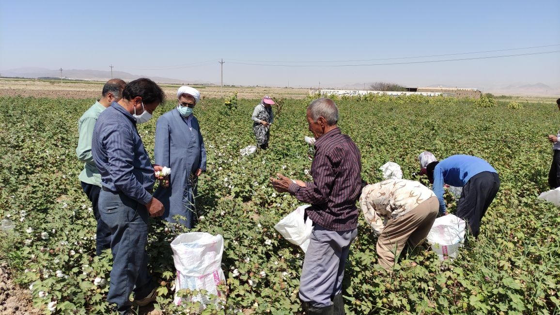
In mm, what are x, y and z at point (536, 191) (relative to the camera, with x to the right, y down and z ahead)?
(3806, 509, 4789)

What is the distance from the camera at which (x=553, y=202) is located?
13.9 ft

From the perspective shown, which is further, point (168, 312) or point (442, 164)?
point (442, 164)

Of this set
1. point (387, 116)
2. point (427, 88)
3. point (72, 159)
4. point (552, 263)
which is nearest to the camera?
point (552, 263)

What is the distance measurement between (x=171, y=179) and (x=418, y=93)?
118ft

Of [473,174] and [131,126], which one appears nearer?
[131,126]

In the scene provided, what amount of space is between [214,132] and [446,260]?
7829 mm

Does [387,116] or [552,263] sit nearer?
[552,263]

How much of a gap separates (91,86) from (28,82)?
15.0m

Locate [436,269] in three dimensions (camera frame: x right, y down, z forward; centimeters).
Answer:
(136, 98, 282)

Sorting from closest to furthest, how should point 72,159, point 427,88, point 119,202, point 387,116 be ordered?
point 119,202, point 72,159, point 387,116, point 427,88

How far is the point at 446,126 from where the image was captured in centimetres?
1219

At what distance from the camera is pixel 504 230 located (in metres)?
3.47

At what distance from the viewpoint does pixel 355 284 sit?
2631 millimetres

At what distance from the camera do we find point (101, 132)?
2078 millimetres

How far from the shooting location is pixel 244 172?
5.18 m

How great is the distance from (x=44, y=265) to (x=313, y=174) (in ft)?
7.49

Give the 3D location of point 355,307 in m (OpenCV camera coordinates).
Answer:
(0.59, 1.18, 2.54)

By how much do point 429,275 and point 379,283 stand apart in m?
0.51

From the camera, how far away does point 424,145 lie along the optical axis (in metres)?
8.19

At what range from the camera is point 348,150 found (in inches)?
80.7

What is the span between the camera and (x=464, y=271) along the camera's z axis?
283 centimetres

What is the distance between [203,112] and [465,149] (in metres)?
11.1
